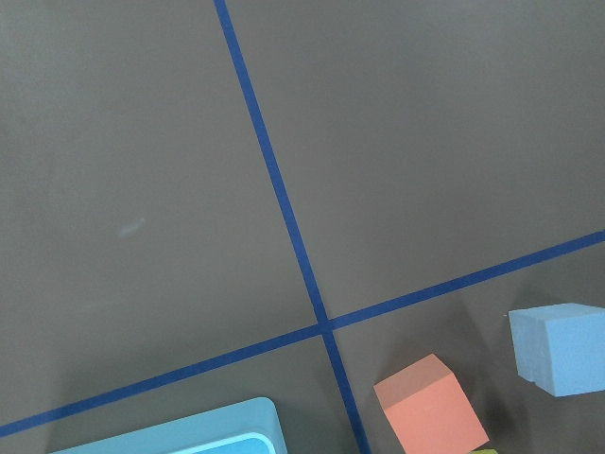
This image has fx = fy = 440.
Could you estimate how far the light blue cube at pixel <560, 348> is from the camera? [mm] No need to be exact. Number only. 333
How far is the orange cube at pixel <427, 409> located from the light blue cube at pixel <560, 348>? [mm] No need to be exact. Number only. 111
